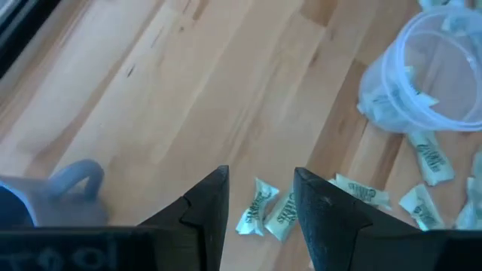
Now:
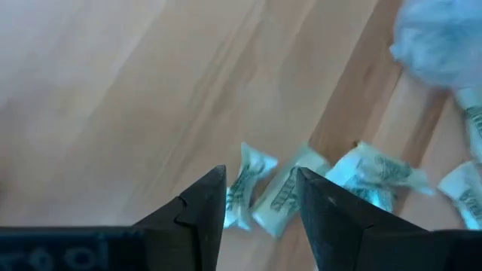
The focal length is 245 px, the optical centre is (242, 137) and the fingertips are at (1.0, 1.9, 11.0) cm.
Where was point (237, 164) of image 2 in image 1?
[253, 191]
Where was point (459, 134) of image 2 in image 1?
[413, 165]
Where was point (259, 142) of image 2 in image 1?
[267, 177]
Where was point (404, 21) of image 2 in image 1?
[365, 87]
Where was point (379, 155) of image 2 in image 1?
[351, 182]
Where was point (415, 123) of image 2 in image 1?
[379, 158]
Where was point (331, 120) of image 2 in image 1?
[317, 159]
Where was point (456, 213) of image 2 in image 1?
[415, 222]
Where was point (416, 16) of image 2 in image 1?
[373, 84]
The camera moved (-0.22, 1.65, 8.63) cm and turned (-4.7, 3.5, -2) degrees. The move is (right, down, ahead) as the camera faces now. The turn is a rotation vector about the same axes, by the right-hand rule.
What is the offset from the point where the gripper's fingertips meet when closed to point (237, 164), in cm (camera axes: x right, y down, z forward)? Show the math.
In image 1: (253, 191)
Lens distortion: small
Corrected for the turn = (253, 191) rotated by (4.7, -3.5, 2) degrees = (236, 170)
Parallax in y = 170 - 164 = 6 px, too small to triangulate
Depth by eye: about 16.2 cm
Right of the camera = (x - centre x) * depth / focal length = (237 - 242) * 16.2 / 245 = -0.3 cm
Down from the camera = (y - centre y) * depth / focal length = (164 - 137) * 16.2 / 245 = 1.8 cm
Offset = (right, down, depth) - fingertips = (-0.3, 1.8, 16.2) - (1.0, 1.9, 11.0) = (-1.3, -0.1, 5.2) cm
Would closing now pinch that exact spot? no
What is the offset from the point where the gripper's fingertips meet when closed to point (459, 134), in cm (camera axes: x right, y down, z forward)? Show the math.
In image 1: (413, 165)
Lens distortion: small
Corrected for the turn = (413, 165) rotated by (4.7, -3.5, 2) degrees = (390, 150)
Parallax in x = 390 - 459 = -69 px
Pixels from centre = 390 - 242 = 148 px
Depth = (focal length * move right - pixels from centre * move ahead) / parallax = (245 * (-0.22) - 148 * 8.63) / (-69) = (-53.9 - 1277.24) / (-69) = -1331.14 / (-69) = 19.3 cm
Right of the camera: about 17.4 cm
Down from the camera: about -0.3 cm
Offset = (right, down, depth) - fingertips = (17.4, -0.3, 19.3) - (1.0, 1.9, 11.0) = (16.4, -2.2, 8.3) cm
Would closing now pinch that exact spot? no
